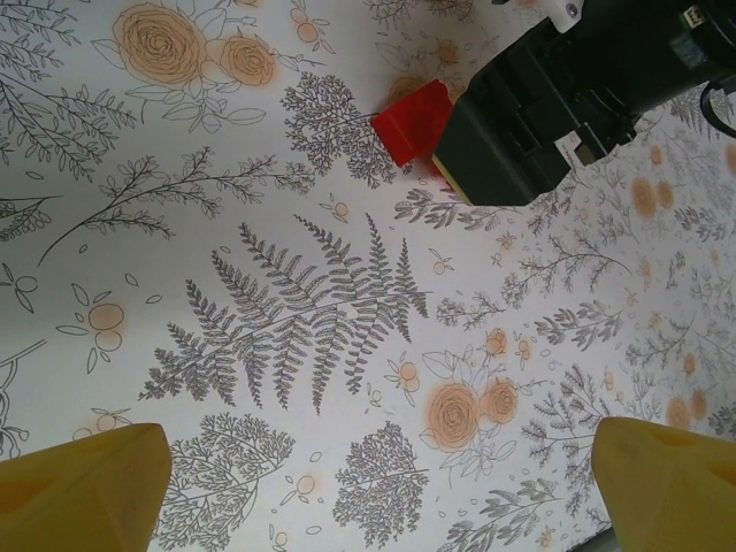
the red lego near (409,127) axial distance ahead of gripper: 20.4 cm
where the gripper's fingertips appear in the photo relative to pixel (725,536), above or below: above
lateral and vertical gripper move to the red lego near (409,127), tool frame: 2.0 cm right / 3.6 cm up
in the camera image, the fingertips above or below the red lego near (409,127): below
